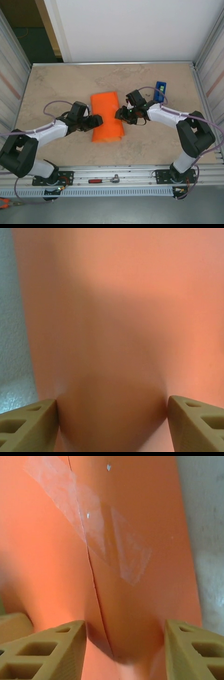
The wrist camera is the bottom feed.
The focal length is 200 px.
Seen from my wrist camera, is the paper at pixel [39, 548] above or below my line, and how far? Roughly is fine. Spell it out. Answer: three centimetres up
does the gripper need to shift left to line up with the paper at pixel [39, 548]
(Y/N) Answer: Y
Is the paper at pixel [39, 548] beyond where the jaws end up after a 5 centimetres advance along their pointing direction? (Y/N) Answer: N
